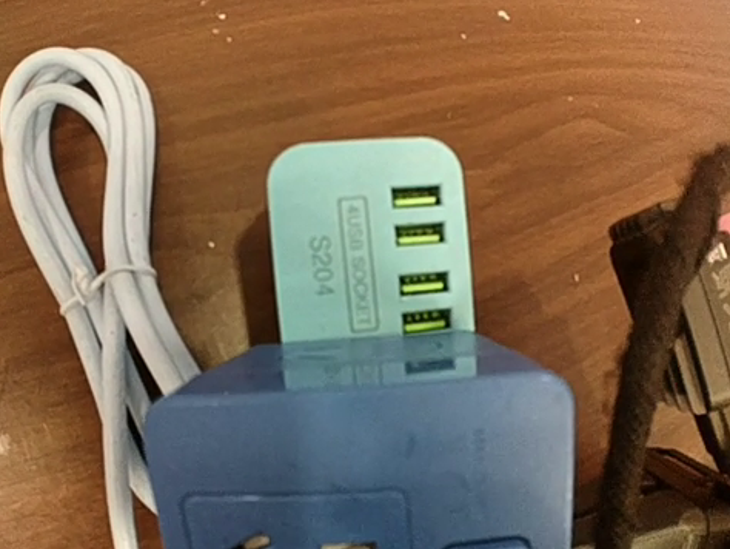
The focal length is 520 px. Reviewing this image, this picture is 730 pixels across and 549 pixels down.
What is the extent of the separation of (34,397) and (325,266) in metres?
0.114

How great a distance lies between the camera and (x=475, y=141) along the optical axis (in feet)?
0.696

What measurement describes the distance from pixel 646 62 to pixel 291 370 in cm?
28.5

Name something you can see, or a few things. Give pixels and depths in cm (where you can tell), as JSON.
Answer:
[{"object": "pale blue cord", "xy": [80, 284]}, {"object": "blue plug", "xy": [358, 485], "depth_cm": 6.4}, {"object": "teal socket", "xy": [365, 245], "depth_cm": 12.9}]

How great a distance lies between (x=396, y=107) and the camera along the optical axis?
206mm

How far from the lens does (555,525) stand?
65 millimetres

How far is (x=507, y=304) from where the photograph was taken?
200 mm

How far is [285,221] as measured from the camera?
129 millimetres

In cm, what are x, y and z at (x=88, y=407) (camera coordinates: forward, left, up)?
(15.4, 9.3, -4.4)

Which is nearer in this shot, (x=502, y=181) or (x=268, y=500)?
(x=268, y=500)

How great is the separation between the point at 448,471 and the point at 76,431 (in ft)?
0.464

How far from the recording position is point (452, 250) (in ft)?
0.427

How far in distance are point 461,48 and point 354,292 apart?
151mm

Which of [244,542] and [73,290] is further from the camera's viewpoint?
[73,290]

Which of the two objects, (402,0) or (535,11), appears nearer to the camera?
(402,0)

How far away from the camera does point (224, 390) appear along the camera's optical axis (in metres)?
0.067

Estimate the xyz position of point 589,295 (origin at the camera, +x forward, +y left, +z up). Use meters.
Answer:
(0.211, -0.097, -0.008)

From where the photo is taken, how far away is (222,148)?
184mm
